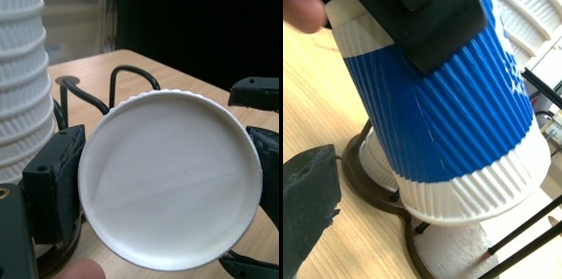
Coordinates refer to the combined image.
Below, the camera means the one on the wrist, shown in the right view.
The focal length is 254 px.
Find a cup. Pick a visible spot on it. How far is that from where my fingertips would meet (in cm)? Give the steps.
Where the fingertips would meet: at (459, 153), depth ≈ 11.2 cm
Cup: at (449, 122), depth ≈ 7.7 cm
Forward = object depth - fingertip depth = 7.7 - 11.2 = -3.5 cm
Right of the fingertips ≈ -0.6 cm
Down from the fingertips ≈ -1.2 cm
Total distance = √(forward² + right² + down²) = √((-3.5)² + (-0.6)² + (-1.2)²) = 3.7 cm
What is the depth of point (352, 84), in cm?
37.7
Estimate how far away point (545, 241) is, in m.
0.177
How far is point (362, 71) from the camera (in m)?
0.076
